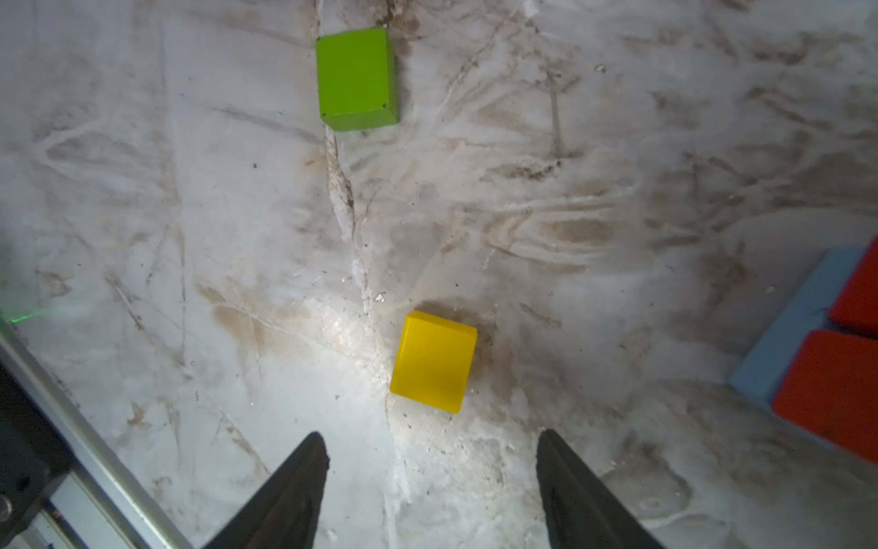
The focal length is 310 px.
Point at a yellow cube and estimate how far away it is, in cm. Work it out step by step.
Position in the image: (437, 344)
Edges: (423, 403), (443, 319)
Apparent size = sqrt((443 - 423)**2 + (403 - 319)**2) = 86 px
True size ~ 3.2 cm
Distance = focal length * true size / apparent size = 310 * 3.2 / 86 = 11.5 cm
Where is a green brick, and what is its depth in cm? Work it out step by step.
Position in the image: (355, 56)
Edges: (317, 83), (395, 76)
Apparent size = sqrt((395 - 317)**2 + (83 - 76)**2) = 78 px
True size ~ 3.1 cm
Distance = focal length * true size / apparent size = 310 * 3.1 / 78 = 12.3 cm
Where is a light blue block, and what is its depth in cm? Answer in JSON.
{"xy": [757, 378], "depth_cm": 11.1}
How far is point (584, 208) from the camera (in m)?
0.13
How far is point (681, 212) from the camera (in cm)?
12.1
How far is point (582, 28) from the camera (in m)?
0.12
